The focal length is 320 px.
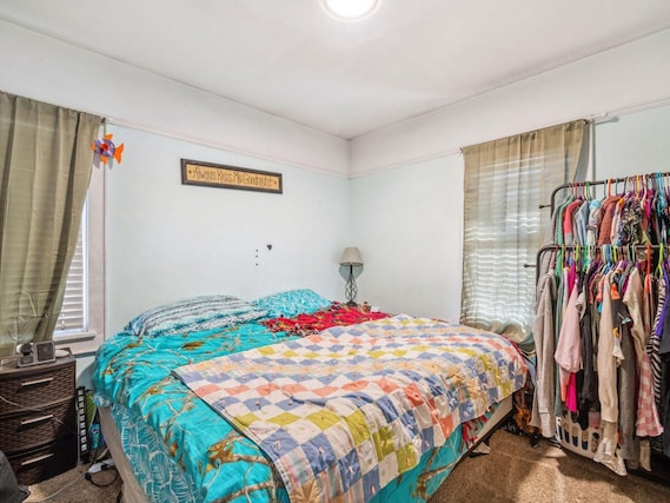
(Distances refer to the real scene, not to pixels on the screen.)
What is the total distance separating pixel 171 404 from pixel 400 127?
333cm

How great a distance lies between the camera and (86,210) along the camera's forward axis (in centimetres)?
240

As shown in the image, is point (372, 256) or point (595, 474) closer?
point (595, 474)

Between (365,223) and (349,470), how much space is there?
3115 mm

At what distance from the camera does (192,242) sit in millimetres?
2905

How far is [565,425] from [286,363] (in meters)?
1.85

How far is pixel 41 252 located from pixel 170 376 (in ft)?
4.51

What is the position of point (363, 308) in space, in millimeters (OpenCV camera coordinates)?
(293, 569, 3238)

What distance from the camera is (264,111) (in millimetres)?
3348

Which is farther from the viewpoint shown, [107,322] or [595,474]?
[107,322]

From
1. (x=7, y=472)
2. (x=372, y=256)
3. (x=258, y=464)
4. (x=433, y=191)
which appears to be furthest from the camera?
(x=372, y=256)

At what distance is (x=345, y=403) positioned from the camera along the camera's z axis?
1278 mm

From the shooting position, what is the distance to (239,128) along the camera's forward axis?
126 inches

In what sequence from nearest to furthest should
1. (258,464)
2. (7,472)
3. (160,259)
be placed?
(258,464)
(7,472)
(160,259)

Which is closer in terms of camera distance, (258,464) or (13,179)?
(258,464)

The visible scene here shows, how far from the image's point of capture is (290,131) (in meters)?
3.58

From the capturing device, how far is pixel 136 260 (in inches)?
103

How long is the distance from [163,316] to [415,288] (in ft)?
7.81

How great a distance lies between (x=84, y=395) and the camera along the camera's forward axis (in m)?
2.19

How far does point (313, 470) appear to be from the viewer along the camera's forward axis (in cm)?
101

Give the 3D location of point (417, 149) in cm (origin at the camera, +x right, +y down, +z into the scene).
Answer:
(89, -110, 343)

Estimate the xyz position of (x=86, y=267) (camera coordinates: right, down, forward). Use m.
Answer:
(-1.78, 0.12, 2.40)

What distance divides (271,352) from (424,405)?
933mm
